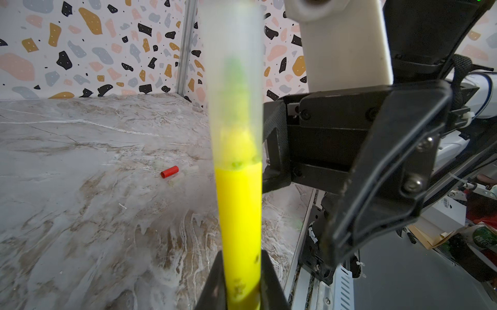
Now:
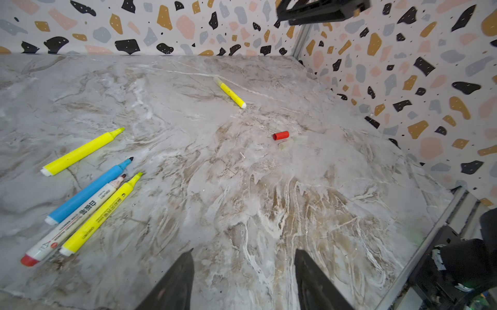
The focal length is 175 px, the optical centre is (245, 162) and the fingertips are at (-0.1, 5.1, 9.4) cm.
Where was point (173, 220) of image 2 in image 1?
out of view
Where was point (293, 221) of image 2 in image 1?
[192, 258]
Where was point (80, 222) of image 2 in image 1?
out of view
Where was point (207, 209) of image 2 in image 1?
[69, 297]
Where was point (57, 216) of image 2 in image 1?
out of view
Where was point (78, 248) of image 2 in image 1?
out of view
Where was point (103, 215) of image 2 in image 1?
out of view
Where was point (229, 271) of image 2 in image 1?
out of view
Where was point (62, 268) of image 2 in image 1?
out of view
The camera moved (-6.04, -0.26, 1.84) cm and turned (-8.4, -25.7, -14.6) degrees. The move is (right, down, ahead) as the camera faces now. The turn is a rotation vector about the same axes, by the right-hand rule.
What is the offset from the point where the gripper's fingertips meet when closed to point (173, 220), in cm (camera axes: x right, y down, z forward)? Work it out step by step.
In image 1: out of view, so can't triangulate
Depth ≈ 25.9 cm
Right of the camera ≈ -10.6 cm
Down from the camera ≈ 8.0 cm
From the fingertips = (right, down, depth) - fingertips = (-10.6, 8.0, 25.9) - (-0.1, 5.1, 9.4) = (-10.5, 2.9, 16.5) cm
Would closing now pinch that exact spot? no
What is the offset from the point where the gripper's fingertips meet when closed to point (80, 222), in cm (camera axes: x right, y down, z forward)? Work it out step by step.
In image 1: out of view, so can't triangulate
Depth ≈ 22.2 cm
Right of the camera ≈ -21.0 cm
Down from the camera ≈ 7.0 cm
From the fingertips = (right, down, depth) - fingertips = (-21.0, 7.0, 22.2) - (-0.1, 5.1, 9.4) = (-20.9, 1.9, 12.8) cm
Would closing now pinch that exact spot? no
